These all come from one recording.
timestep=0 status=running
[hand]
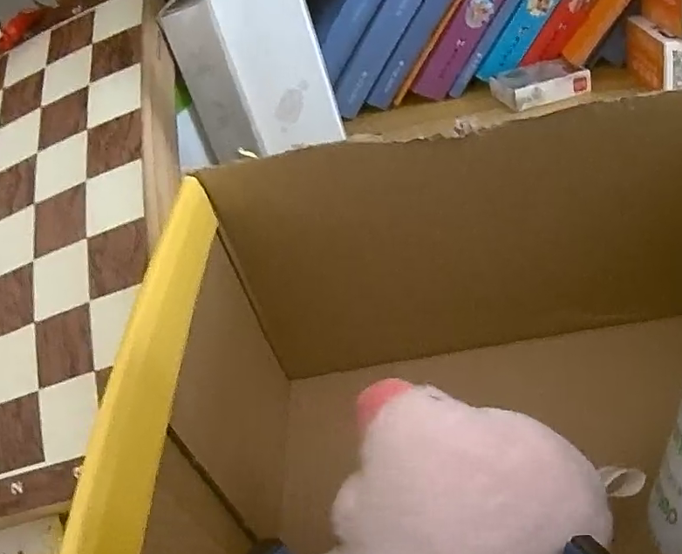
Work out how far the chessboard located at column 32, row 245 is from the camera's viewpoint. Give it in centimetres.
28.3 cm

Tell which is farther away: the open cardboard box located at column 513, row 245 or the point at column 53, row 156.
the point at column 53, row 156

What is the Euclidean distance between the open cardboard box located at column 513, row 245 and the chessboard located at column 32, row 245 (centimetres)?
21.5 cm

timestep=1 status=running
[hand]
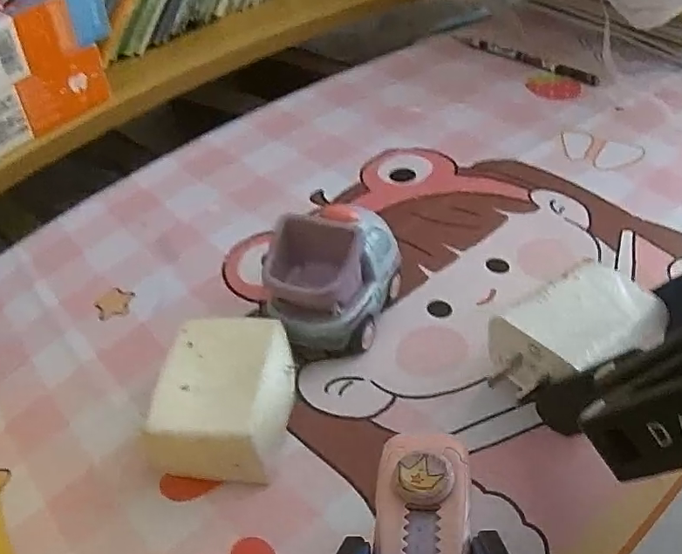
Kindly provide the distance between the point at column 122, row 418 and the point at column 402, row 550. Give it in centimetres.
16.3 cm

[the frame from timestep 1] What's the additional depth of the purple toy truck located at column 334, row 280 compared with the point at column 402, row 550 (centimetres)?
11.5 cm

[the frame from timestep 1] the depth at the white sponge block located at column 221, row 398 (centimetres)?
21.1 cm

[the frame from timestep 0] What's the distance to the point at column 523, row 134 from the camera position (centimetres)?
22.0 cm

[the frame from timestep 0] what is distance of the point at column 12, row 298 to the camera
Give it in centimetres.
27.6 cm

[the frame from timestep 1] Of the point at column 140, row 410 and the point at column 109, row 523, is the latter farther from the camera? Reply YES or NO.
NO

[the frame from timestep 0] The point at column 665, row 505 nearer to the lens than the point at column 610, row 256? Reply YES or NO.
YES

